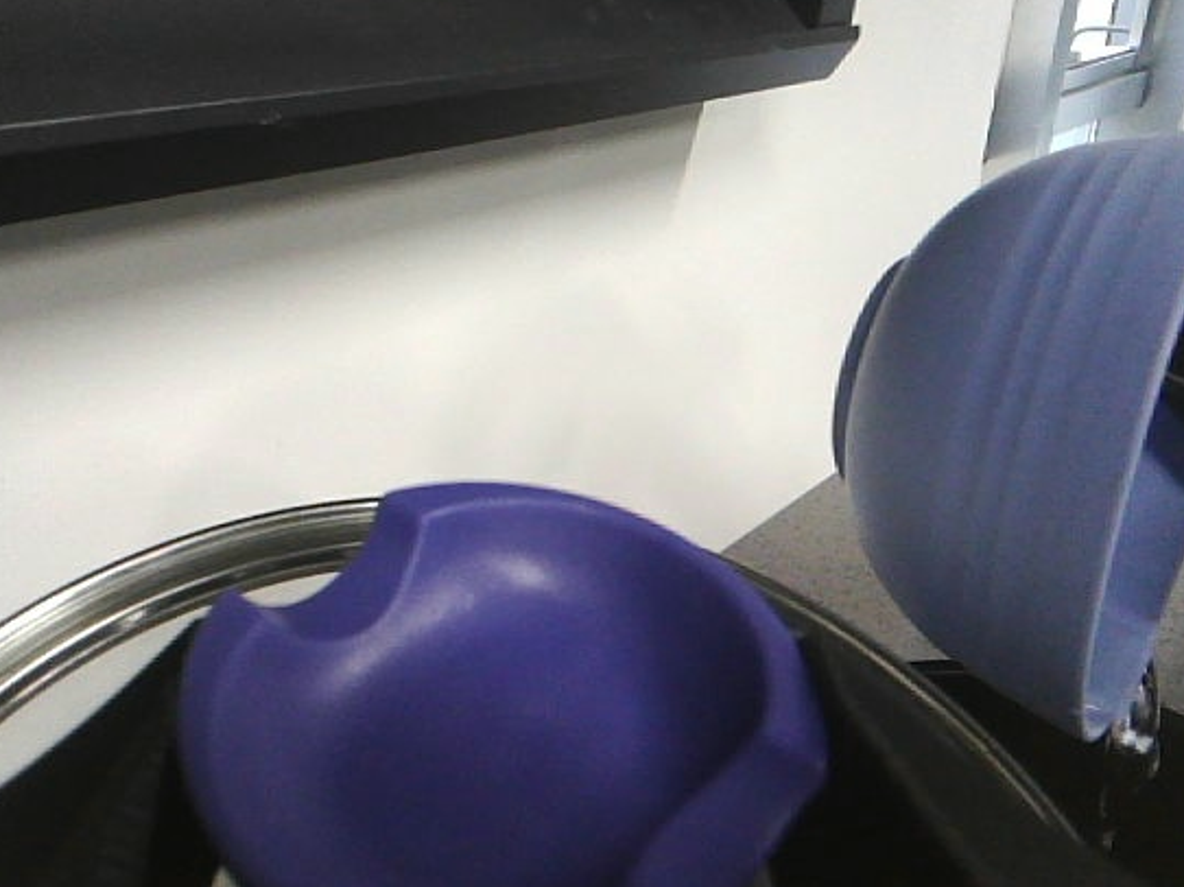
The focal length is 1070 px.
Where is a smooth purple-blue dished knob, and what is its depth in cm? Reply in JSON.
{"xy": [531, 743], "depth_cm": 9.7}
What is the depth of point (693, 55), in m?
0.403
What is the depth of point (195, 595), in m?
0.208
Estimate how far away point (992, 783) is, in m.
0.084
